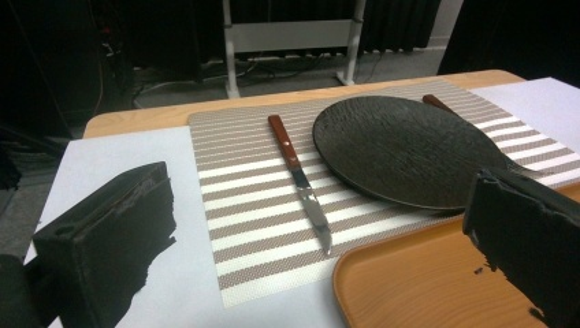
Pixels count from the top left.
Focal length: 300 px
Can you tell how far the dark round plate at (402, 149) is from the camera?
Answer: About 347 millimeters
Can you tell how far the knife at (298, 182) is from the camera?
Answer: About 299 millimeters
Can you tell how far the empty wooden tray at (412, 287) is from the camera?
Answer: About 220 millimeters
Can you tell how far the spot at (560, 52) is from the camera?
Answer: About 1105 millimeters
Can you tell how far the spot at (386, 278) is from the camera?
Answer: About 225 millimeters
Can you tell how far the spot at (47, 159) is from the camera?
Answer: About 1235 millimeters
